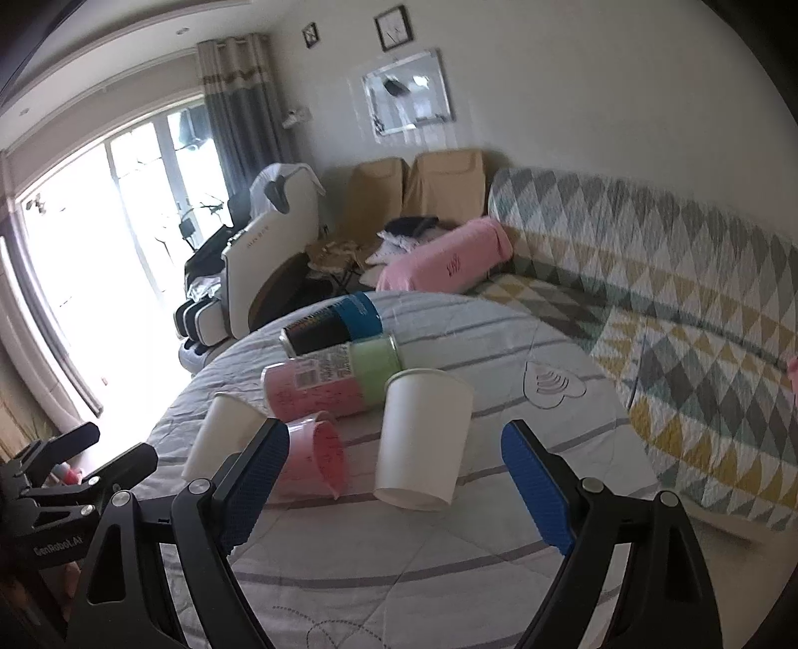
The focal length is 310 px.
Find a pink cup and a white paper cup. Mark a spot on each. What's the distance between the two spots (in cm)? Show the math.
Pink cup: pixel (314, 470), depth ≈ 18.4 cm
White paper cup: pixel (428, 404), depth ≈ 19.9 cm
Difference in the image plane ≈ 8.6 cm
Depth difference = 19.9 - 18.4 = 1.5 cm
Straight-line distance = √(difference in the image plane² + depth difference²) = √(8.6² + 1.5²) = 8.7 cm
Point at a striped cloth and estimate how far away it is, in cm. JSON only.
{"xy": [358, 571], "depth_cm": 16.1}
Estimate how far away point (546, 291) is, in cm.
102.6
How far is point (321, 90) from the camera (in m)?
1.622
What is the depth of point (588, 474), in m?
0.178
